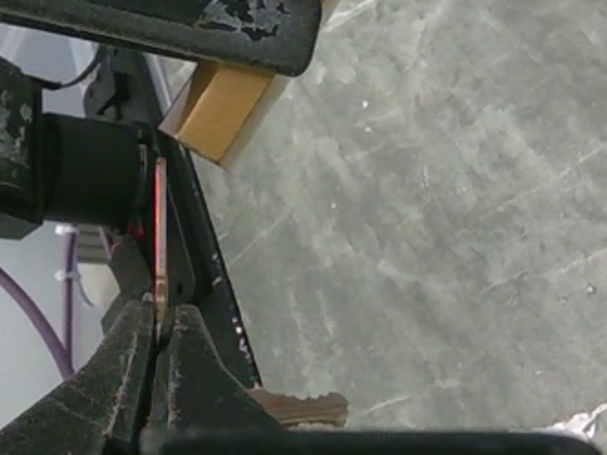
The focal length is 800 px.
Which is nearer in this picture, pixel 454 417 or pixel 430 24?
pixel 454 417

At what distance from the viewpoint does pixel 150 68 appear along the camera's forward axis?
0.491 metres

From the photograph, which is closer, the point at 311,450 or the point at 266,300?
the point at 311,450

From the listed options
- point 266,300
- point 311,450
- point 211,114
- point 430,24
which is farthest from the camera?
point 266,300

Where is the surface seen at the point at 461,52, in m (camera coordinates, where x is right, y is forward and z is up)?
(0.057, 0.302, 0.065)

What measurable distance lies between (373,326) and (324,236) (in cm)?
4.9

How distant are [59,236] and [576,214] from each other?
408mm

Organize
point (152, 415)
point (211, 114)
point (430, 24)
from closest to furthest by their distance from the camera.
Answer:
1. point (152, 415)
2. point (211, 114)
3. point (430, 24)

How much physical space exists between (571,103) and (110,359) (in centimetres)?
20.2

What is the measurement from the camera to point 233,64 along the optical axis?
0.126 meters

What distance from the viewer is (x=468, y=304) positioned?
0.289 metres

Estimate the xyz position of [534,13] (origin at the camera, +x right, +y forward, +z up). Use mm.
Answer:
(77, 280, 72)

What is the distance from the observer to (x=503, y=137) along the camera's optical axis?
0.937ft

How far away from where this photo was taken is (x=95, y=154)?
43.0cm

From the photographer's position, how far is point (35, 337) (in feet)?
1.951

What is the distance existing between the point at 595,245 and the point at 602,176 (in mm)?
21

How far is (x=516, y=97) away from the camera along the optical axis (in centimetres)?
28.3

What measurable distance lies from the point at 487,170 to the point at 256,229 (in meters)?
0.136

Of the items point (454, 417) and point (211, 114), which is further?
point (454, 417)

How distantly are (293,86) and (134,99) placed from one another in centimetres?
14.8

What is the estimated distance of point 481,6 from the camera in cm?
29.7

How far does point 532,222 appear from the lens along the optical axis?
27.3 cm

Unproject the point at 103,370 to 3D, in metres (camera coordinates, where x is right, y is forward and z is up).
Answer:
(-0.027, 0.104, -0.019)
